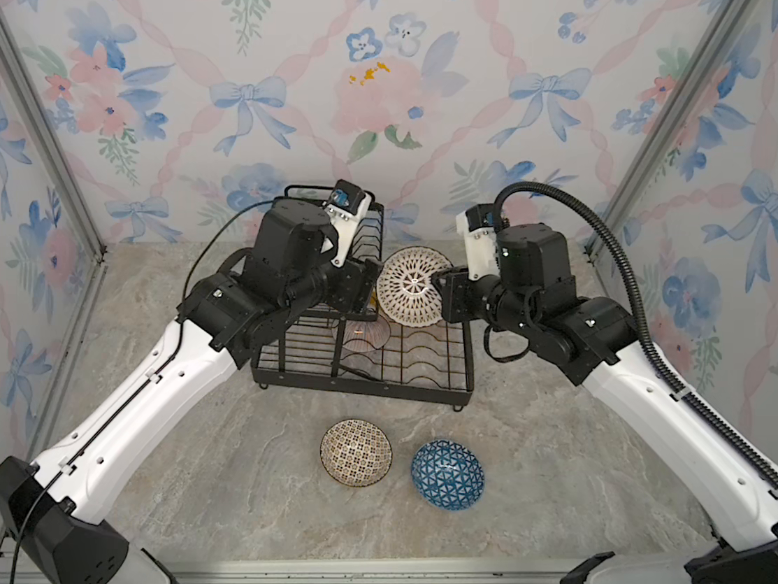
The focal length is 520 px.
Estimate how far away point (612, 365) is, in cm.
48.5
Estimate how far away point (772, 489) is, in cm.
41.8
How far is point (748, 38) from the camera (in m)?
0.841
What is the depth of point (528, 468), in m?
0.901
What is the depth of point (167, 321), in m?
1.094
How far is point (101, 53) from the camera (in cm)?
91.3
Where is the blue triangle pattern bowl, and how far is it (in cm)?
(447, 473), 88.3 cm
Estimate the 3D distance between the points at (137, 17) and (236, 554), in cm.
88.7
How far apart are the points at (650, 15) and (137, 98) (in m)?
0.907
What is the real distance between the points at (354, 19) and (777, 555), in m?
0.877
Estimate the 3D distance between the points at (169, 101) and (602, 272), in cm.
104.3
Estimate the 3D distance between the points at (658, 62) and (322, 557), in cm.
102.6
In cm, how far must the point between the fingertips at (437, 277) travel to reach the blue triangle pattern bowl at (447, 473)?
35.2
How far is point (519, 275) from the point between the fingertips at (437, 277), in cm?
20.3
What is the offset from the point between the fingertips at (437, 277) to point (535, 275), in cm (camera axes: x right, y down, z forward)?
5.2, 0.9, -21.4
